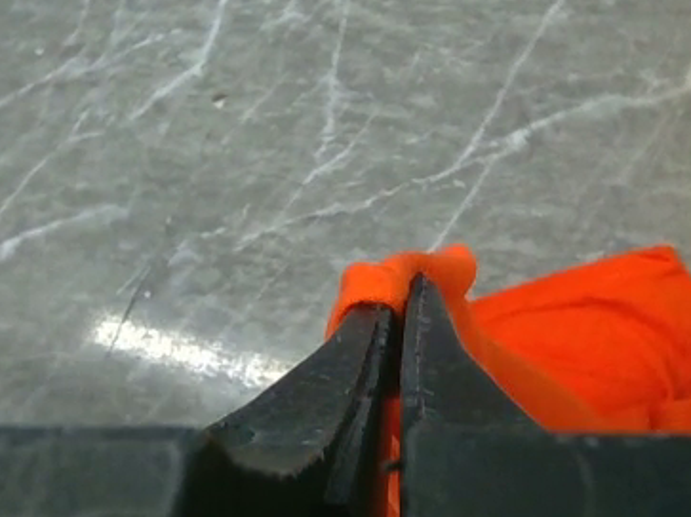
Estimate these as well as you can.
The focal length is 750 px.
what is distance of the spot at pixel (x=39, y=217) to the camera 58.2 cm
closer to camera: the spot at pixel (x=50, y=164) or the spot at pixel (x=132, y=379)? the spot at pixel (x=132, y=379)
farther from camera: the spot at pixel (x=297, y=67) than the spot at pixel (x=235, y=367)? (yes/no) yes
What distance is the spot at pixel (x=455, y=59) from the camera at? 56.2 cm
